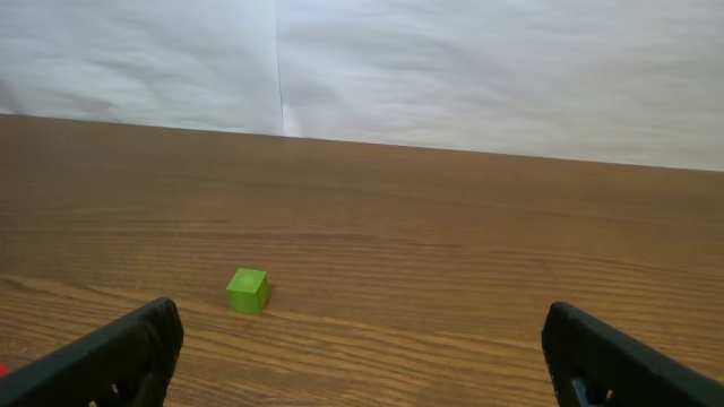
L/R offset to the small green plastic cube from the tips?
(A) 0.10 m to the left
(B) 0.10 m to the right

A

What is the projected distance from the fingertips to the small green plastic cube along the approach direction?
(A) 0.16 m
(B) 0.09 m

A

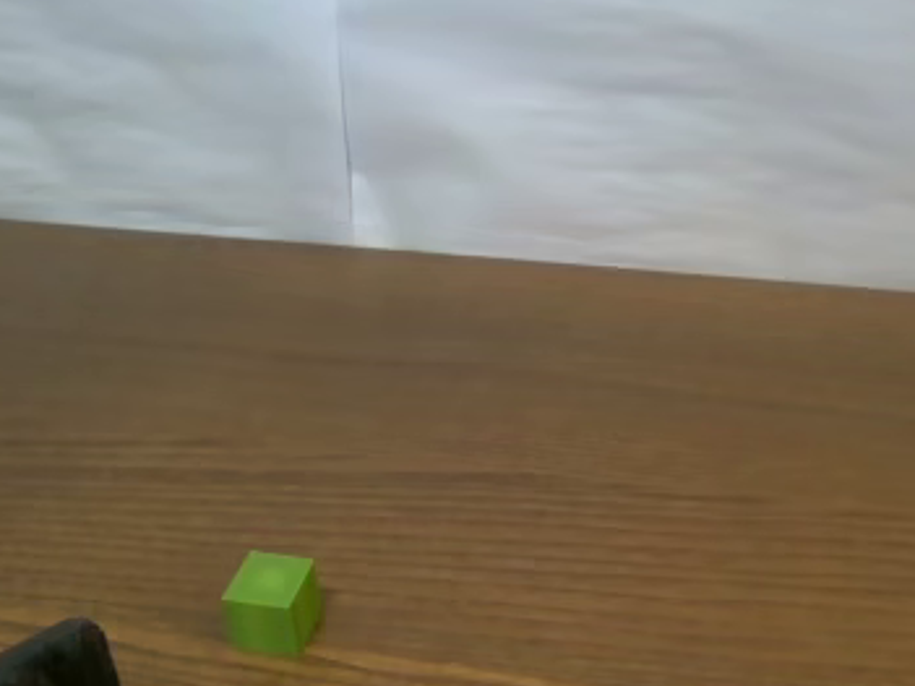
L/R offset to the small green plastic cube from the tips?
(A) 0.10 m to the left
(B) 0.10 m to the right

A

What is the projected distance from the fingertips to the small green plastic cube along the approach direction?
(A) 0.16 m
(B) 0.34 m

A

